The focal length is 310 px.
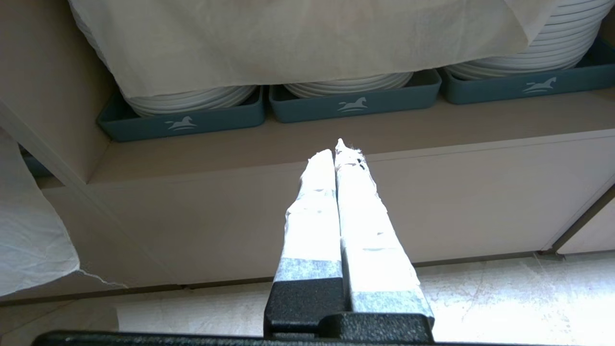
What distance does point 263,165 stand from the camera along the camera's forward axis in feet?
1.38

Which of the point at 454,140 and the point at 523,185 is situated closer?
the point at 454,140

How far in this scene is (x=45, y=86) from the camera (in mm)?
382

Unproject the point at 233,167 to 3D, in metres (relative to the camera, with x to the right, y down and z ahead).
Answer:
(-0.105, -0.009, 0.422)

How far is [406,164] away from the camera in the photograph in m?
0.43

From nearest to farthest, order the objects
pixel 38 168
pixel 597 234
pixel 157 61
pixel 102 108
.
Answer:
pixel 157 61 < pixel 38 168 < pixel 102 108 < pixel 597 234

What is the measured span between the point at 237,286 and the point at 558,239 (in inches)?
27.80

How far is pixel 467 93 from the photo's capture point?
0.45m

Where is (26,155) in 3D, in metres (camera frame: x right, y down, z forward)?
(-0.391, -0.026, 0.418)

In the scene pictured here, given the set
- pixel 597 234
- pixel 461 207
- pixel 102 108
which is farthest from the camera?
pixel 597 234

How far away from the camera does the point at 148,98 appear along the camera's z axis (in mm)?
432

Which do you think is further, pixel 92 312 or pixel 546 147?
pixel 92 312

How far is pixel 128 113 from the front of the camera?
0.50 meters

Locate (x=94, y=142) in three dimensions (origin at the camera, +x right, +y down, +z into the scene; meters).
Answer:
(-0.320, -0.048, 0.454)

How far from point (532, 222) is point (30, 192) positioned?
0.83 m

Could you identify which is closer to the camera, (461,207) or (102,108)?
(102,108)

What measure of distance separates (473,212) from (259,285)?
47.2 centimetres

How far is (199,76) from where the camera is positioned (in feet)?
1.36

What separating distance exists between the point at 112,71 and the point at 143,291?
533mm

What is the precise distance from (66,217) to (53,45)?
25.4cm

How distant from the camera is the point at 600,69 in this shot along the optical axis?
43.9 centimetres

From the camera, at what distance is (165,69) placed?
0.40 m

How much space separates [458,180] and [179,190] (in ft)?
1.36
